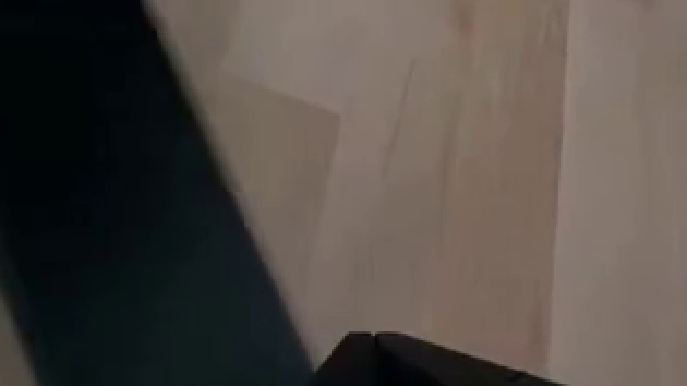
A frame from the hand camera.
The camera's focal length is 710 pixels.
**Question:** I want to know how far pixel [406, 358] is from the camera.
**Answer:** 0.086 m

**Question:** From the camera's point of view, which is nearer: pixel [68, 203] or pixel [568, 51]?
**Answer:** Pixel [68, 203]

**Question:** Pixel [249, 83] is how far from the camera?
**Answer:** 0.238 m

**Question:** Pixel [666, 129] or pixel [16, 212]: which one is farther away from the camera?
**Answer:** Pixel [666, 129]

**Question:** Along the viewing direction, how far away is pixel [509, 297]?
**Answer:** 0.238 m

